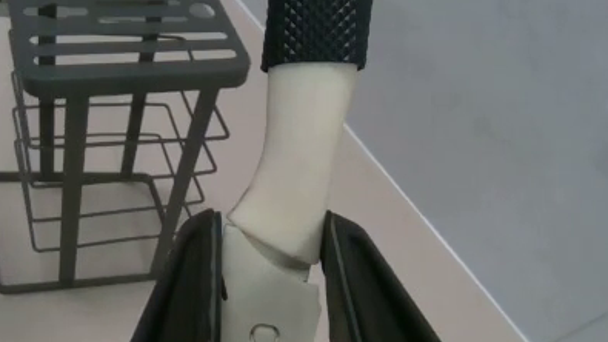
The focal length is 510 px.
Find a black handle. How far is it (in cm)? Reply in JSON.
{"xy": [319, 13], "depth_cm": 10.4}
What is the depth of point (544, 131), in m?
0.550
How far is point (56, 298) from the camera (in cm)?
42.7
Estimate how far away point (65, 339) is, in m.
0.410
